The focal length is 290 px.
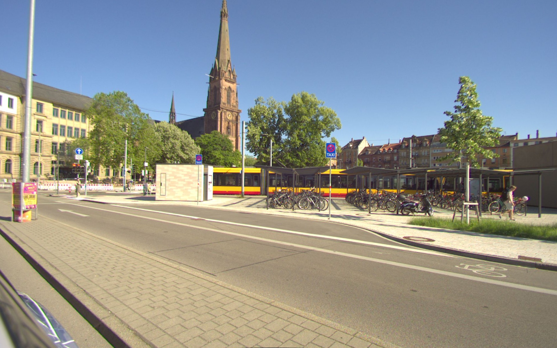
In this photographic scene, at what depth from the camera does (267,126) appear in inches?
2727

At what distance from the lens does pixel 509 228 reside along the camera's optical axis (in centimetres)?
975

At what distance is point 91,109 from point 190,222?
62.4 m

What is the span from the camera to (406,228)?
10.5 m

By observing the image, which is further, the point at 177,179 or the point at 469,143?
the point at 177,179

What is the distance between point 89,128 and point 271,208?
78488 millimetres

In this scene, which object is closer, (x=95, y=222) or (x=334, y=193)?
(x=95, y=222)

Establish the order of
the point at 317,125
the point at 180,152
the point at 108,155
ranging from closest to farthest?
the point at 317,125, the point at 108,155, the point at 180,152

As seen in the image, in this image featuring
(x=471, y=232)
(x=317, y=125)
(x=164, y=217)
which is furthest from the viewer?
(x=317, y=125)

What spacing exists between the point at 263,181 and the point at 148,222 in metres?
22.6

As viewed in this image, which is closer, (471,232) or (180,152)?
(471,232)

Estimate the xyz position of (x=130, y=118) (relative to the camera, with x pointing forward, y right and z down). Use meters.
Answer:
(62.33, -30.89, -11.42)

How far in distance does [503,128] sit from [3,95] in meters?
82.0

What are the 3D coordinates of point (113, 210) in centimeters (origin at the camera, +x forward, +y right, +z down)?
(1625, -904, 202)

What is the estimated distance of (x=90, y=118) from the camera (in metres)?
64.9

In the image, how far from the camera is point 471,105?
1130 centimetres

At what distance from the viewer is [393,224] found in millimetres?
11465

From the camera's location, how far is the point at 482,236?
8849 millimetres

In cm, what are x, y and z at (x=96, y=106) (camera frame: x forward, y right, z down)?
(6320, -3888, -1414)

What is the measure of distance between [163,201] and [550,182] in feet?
92.2

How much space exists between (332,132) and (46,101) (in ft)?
213

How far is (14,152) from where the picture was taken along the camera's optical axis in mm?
61862

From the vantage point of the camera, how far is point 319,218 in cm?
1274
